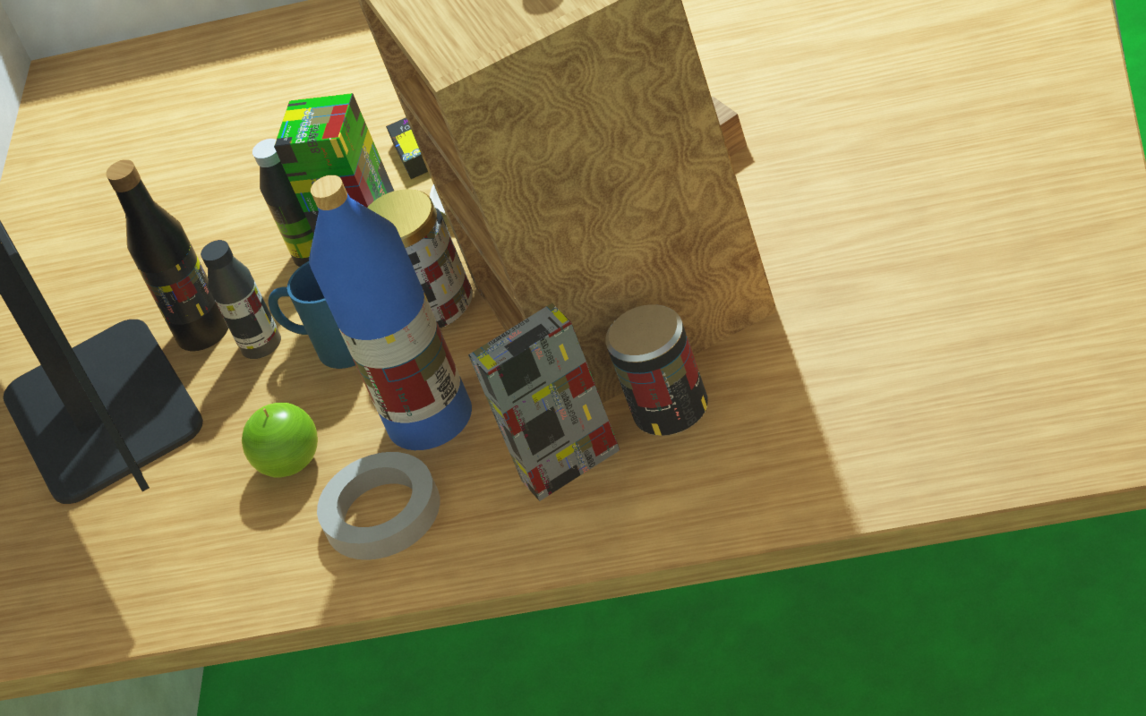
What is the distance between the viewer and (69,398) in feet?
9.048

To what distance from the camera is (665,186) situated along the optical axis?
8.216 feet

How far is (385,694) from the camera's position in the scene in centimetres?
340.6

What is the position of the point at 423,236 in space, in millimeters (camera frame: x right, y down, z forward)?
(-148, -120, 2692)

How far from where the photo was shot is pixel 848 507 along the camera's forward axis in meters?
2.446

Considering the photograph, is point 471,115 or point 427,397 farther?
point 427,397

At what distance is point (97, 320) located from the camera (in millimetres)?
2930

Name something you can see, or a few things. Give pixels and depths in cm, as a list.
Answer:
- bottle (240, 302): 276.0 cm

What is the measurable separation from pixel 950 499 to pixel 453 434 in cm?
51.0

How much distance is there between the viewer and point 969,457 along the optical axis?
2.449 meters

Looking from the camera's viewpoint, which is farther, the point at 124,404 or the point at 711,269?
the point at 124,404

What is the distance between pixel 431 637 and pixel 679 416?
99.0 cm

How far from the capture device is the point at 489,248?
260.0 cm

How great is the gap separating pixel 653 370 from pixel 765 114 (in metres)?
0.470

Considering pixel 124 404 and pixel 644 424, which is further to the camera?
pixel 124 404

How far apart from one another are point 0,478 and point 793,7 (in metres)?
0.995

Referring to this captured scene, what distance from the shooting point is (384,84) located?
3.091m

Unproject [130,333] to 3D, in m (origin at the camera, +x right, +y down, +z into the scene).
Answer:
(-0.471, -0.026, 2.883)
